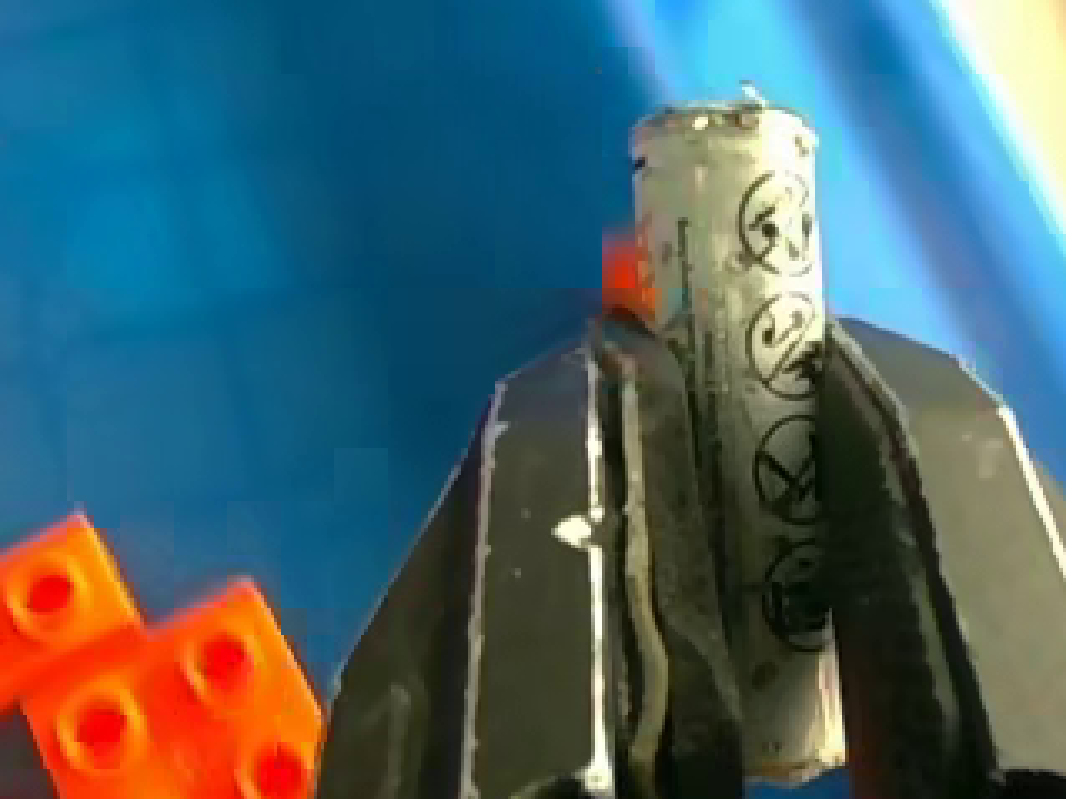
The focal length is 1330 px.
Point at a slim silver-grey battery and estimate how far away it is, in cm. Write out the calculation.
Pixel: (723, 175)
Opposite edges: (720, 103), (763, 777)
Apparent size = sqrt((763 - 720)^2 + (777 - 103)^2) = 675 px
True size ≈ 4.6 cm
Distance = focal length * true size / apparent size = 1330 * 4.6 / 675 = 9.1 cm
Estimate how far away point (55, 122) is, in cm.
19.8
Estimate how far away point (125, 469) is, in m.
0.177
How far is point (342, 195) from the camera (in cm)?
20.1
